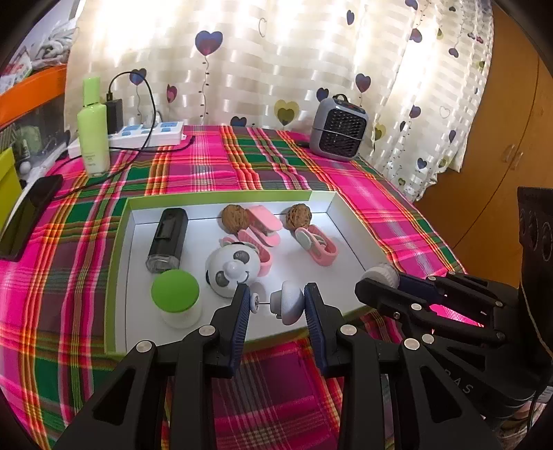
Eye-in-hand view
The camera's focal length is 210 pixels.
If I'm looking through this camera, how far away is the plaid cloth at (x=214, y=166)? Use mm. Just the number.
302
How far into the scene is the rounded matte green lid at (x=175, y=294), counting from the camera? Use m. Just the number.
0.12
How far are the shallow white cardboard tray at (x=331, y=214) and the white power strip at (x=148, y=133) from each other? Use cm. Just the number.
34
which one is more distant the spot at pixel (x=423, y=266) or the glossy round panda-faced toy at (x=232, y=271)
spot at pixel (x=423, y=266)
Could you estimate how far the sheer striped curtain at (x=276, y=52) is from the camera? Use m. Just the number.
0.39
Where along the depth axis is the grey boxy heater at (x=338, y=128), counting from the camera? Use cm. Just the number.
38
